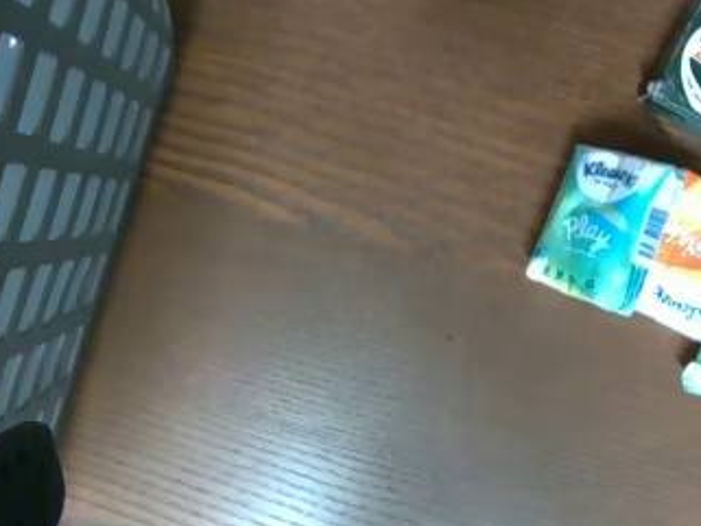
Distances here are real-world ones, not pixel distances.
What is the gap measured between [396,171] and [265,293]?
97 millimetres

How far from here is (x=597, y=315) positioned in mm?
374

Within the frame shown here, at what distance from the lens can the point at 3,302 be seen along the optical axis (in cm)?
26.5

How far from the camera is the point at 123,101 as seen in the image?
326 millimetres

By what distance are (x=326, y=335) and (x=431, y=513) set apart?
11.0 cm

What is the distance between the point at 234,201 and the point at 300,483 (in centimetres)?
15.5

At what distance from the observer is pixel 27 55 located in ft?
0.74

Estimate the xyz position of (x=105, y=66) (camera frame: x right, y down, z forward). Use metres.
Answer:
(-0.100, -0.081, 0.293)

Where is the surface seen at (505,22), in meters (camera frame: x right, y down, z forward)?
(0.084, -0.131, 0.373)

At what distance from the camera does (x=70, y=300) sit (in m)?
0.34

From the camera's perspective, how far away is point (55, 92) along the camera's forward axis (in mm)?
253

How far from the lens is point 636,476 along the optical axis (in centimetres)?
37.6

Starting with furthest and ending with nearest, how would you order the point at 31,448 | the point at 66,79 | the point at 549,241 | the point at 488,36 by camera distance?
the point at 488,36, the point at 549,241, the point at 66,79, the point at 31,448

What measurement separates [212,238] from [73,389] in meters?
0.11

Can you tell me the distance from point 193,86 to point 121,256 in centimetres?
10.1

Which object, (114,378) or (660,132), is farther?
(114,378)

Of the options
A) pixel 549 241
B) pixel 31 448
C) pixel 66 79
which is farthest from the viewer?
pixel 549 241

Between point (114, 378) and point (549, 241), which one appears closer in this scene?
point (549, 241)

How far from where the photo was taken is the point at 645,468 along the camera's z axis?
375 millimetres

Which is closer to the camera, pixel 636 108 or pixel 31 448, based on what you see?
pixel 31 448

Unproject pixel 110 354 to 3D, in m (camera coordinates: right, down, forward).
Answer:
(-0.129, 0.049, 0.397)

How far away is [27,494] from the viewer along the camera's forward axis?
0.316 feet

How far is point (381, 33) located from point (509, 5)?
0.07m
